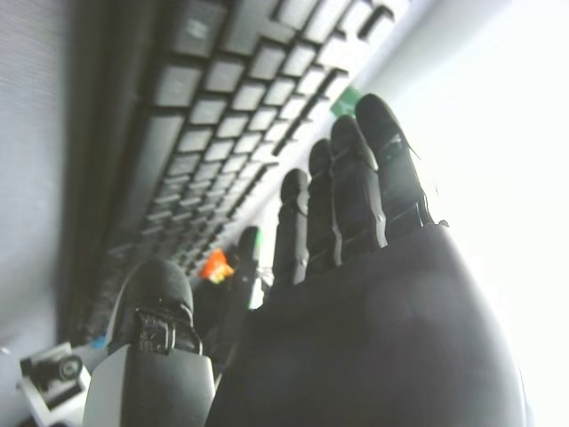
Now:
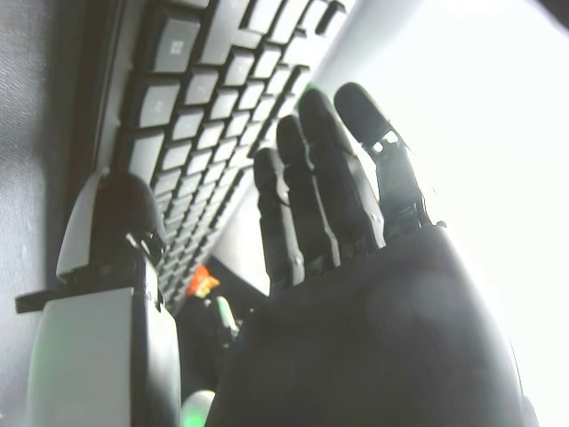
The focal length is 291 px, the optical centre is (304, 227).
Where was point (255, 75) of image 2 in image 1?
[285, 71]
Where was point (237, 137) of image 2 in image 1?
[262, 132]
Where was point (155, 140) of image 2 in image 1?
[171, 120]
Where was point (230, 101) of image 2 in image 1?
[256, 95]
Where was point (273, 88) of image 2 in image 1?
[304, 88]
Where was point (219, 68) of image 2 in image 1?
[245, 59]
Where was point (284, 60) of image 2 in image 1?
[318, 61]
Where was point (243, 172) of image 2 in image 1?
[266, 168]
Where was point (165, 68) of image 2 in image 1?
[187, 50]
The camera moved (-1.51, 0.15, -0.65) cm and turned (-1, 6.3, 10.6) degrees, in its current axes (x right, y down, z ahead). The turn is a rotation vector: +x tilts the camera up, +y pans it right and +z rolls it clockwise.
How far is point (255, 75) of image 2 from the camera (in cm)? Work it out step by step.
In image 1: (285, 71)
Lens distortion: small
Corrected for the turn = (285, 71) rotated by (1, -6.3, -10.6) degrees = (222, 71)
Disparity in x = 222 - 255 = -33 px
Pixels from centre = 222 - 304 = -82 px
Depth = (focal length * move right - pixels from centre * move ahead) / disparity = (291 * (-1.51) - (-82) * (-0.65)) / (-33) = (-439.41 - 53.3) / (-33) = -492.71 / (-33) = 14.9 cm
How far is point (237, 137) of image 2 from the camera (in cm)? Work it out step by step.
In image 1: (262, 132)
Lens distortion: small
Corrected for the turn = (262, 132) rotated by (1, -6.3, -10.6) degrees = (211, 137)
Disparity in x = 211 - 237 = -26 px
Pixels from centre = 211 - 304 = -93 px
Depth = (focal length * move right - pixels from centre * move ahead) / disparity = (291 * (-1.51) - (-93) * (-0.65)) / (-26) = (-439.41 - 60.45) / (-26) = -499.86 / (-26) = 19.2 cm
